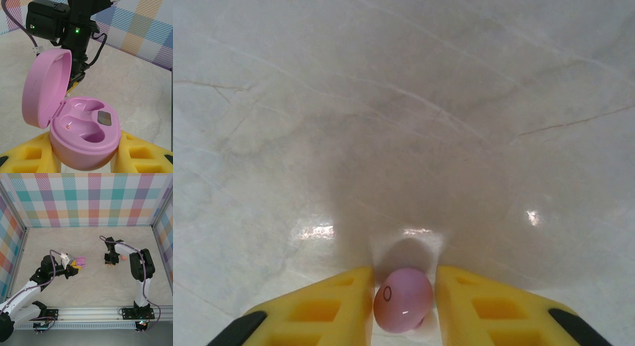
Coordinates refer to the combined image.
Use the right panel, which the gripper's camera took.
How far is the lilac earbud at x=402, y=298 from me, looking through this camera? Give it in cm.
8.1 cm
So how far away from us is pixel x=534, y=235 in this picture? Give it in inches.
3.2 in
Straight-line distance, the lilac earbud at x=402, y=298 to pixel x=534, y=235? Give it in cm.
4.2 cm
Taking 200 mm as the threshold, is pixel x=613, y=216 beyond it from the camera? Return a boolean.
False
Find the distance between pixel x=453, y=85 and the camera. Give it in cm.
6.6 cm
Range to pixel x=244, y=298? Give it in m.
0.105 m
